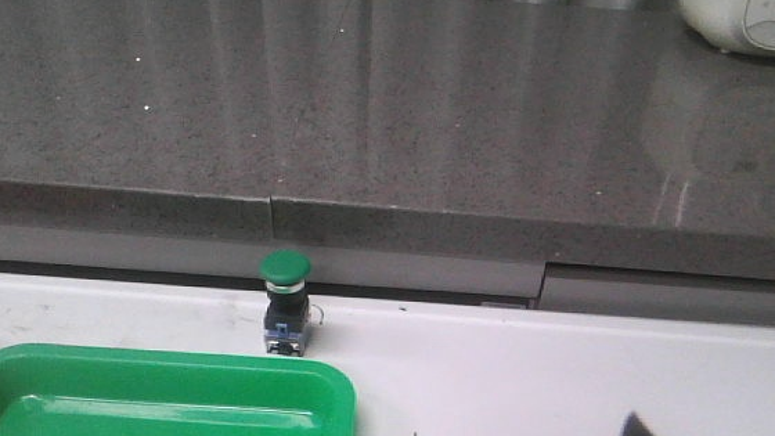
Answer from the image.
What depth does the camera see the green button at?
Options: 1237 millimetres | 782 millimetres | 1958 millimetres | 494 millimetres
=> 494 millimetres
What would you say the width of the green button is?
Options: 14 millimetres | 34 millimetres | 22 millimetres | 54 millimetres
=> 34 millimetres
